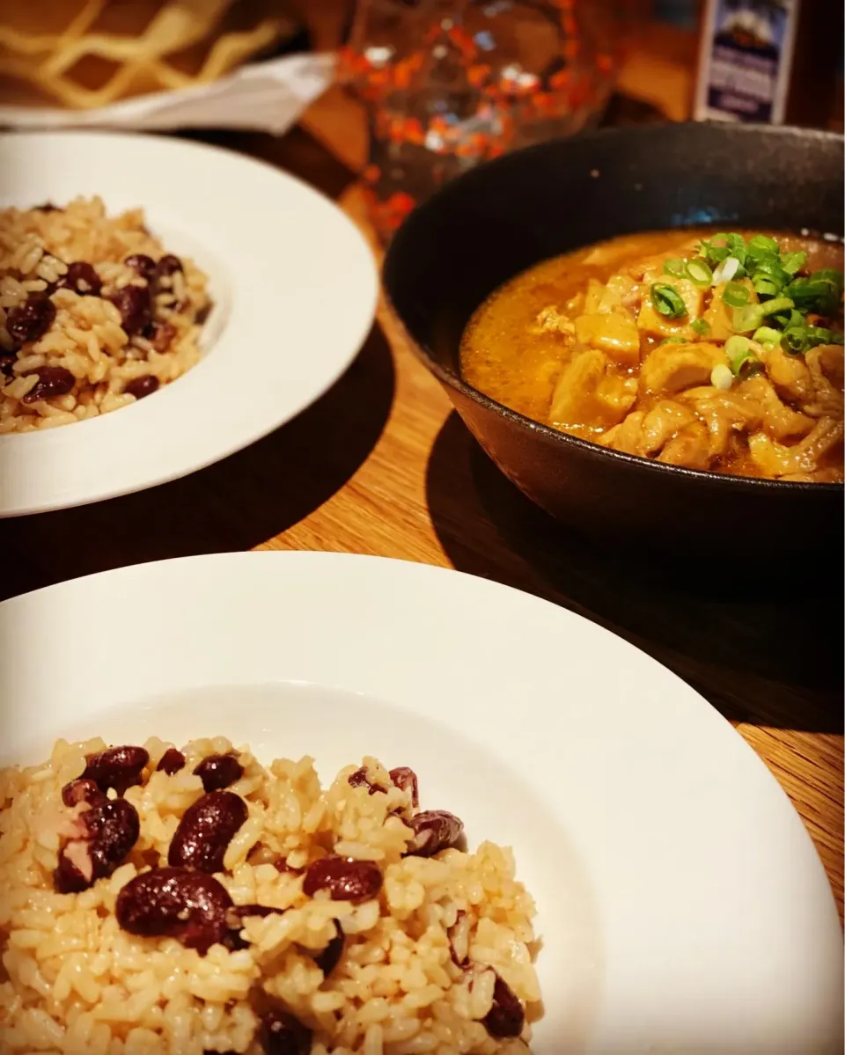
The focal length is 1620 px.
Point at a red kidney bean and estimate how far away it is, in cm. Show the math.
Location: (175, 907)
Edges: (117, 897), (226, 915)
Span in pixels = √((226 - 117)² + (915 - 897)²) = 110 px
True span ≈ 1.8 cm
Depth = focal length × true span / span in pixels = 1620 × 1.8 / 110 = 26.5 cm
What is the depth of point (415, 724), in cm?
29.7
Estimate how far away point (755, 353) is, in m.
0.332
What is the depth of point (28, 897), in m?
0.270
